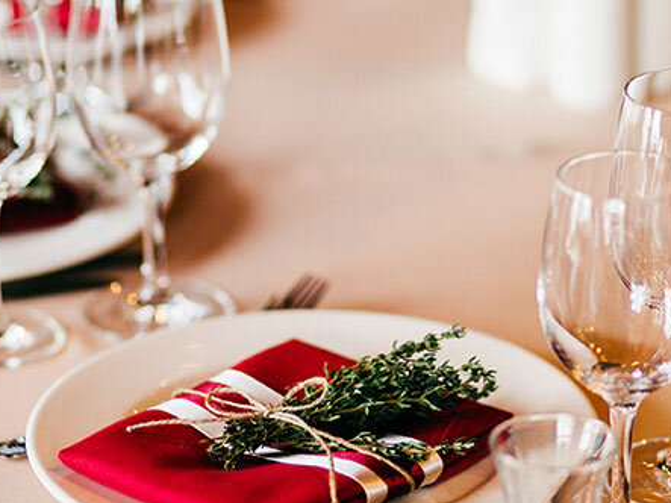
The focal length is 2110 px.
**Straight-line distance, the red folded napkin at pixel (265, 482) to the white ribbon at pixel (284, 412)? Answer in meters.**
0.046 m.

